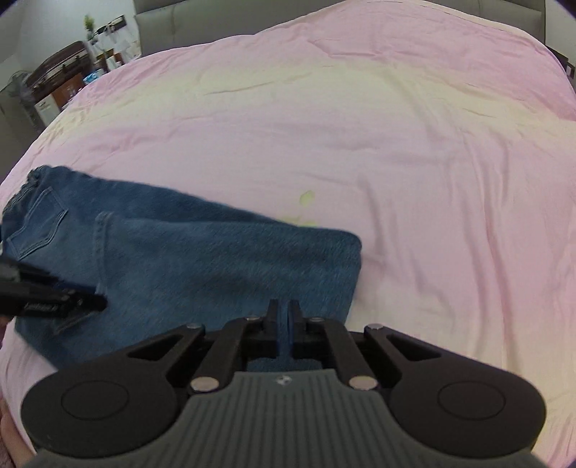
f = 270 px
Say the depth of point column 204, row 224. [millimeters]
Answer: 244 millimeters
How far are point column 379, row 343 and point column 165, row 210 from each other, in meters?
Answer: 0.274 meters
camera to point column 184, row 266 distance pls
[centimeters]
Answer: 22.7 centimeters
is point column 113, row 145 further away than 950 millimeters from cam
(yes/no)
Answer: no
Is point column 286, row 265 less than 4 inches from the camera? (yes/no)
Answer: no
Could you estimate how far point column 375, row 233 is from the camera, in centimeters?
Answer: 23.1 centimeters
